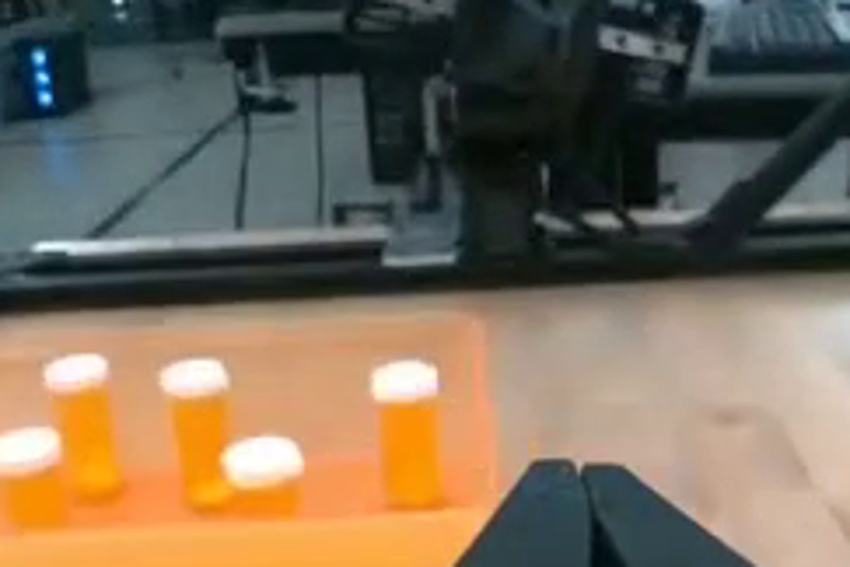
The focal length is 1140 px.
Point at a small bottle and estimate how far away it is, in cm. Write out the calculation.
Location: (78, 369)
Opposite edges: (74, 355), (89, 498)
Size in the image = √((89 − 74)² + (498 − 355)²) = 144 px
Physical size ≈ 6.5 cm
Distance from the camera = focal length × physical size ÷ size in the image = 1140 × 6.5 ÷ 144 = 51.5 cm
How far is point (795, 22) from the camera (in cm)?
122.4
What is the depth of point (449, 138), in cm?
73.7
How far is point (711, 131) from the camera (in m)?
1.094
